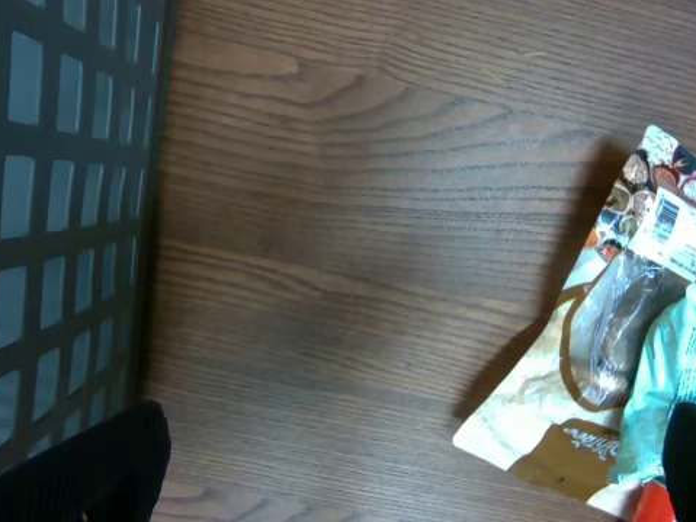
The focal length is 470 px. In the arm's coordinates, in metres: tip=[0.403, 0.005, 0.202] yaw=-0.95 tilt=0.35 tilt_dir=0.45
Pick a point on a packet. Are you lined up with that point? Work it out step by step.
Packet: pixel (542, 428)
Going straight down, the gripper lands at: (389, 278)
Offset right in the picture ~ 0.096 m
Offset up in the picture ~ -0.091 m
Picture right, in the arm's axes = (cos(yaw), sin(yaw)) = (cos(-0.95), sin(-0.95)) = (0.582, -0.813)
Picture up, in the arm's axes = (-sin(yaw), cos(yaw)) = (0.813, 0.582)
Move = offset right * picture right + offset up * picture up = 0.096 * (0.582, -0.813) + (-0.091) * (0.813, 0.582) = (-0.018, -0.131) m
New position = tip + move = (0.403, 0.005) + (-0.018, -0.131) = (0.385, -0.126) m
Length of the move = sqrt((-0.018)**2 + (-0.131)**2) = 0.132 m
Lined up (within 0.02 m)? 0.132 >= 0.02, so no
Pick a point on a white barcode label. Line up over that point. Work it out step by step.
White barcode label: pixel (677, 233)
Going straight down, the gripper lands at: (389, 278)
Offset right in the picture ~ 0.169 m
Offset up in the picture ~ 0.032 m
Picture right, in the arm's axes = (cos(yaw), sin(yaw)) = (cos(-0.95), sin(-0.95)) = (0.582, -0.813)
Picture up, in the arm's axes = (-sin(yaw), cos(yaw)) = (0.813, 0.582)
Move = offset right * picture right + offset up * picture up = 0.169 * (0.582, -0.813) + 0.032 * (0.813, 0.582) = (0.124, -0.119) m
New position = tip + move = (0.403, 0.005) + (0.124, -0.119) = (0.527, -0.114) m
Length of the move = sqrt(0.124**2 + (-0.119)**2) = 0.172 m
Lined up already (within 0.02 m)? 0.172 >= 0.02, so no
